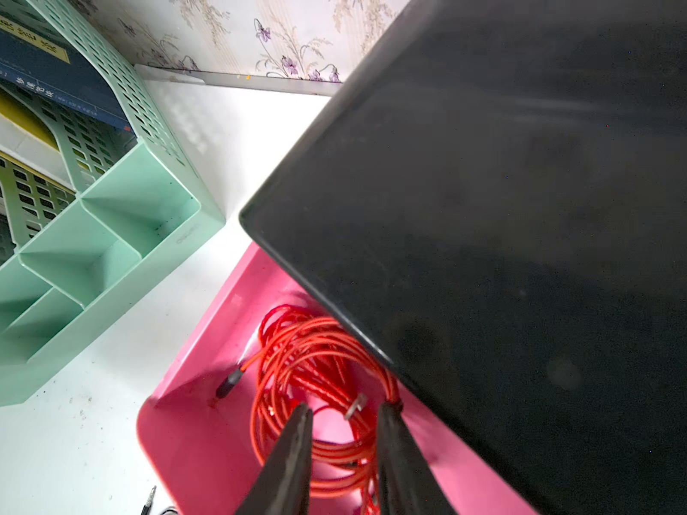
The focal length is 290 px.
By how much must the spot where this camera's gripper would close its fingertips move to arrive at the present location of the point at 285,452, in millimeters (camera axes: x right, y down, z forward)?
(-14, -3, -21)

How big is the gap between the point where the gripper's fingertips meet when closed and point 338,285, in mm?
41

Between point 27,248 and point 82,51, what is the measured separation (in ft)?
0.638

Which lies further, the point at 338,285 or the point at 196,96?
the point at 196,96

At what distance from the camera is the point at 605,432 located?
70mm

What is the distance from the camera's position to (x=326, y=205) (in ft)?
0.336

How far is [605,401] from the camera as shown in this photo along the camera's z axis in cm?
7.1

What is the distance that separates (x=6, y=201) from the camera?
0.971ft

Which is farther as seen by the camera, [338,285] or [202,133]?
[202,133]

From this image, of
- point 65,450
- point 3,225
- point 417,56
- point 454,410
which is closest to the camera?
point 454,410

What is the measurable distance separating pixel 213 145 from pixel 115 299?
0.203m

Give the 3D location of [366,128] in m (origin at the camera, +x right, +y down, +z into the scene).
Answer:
(0.009, -0.044, 0.106)

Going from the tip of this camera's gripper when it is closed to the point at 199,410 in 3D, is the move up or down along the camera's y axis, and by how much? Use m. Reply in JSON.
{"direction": "down", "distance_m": 0.024}

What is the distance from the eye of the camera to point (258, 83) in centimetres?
38.9

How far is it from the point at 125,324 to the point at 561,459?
0.404 metres

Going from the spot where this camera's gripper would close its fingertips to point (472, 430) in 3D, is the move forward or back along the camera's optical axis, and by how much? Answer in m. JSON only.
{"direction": "back", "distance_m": 0.019}

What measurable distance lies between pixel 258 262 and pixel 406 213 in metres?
0.076

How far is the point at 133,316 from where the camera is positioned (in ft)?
1.091

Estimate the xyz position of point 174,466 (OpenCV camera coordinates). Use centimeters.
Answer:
(-7.1, 8.2, 12.1)

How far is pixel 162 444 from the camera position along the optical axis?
0.411ft

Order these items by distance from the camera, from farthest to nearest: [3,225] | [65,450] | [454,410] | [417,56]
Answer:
[3,225]
[65,450]
[417,56]
[454,410]

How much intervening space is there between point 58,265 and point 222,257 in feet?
0.547

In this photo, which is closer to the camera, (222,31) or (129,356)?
(129,356)

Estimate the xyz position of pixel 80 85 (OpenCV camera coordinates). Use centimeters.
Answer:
(-30.9, -18.9, 33.2)

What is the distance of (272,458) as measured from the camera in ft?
0.237

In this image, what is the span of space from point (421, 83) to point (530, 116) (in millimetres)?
38

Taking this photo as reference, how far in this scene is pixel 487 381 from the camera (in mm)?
78
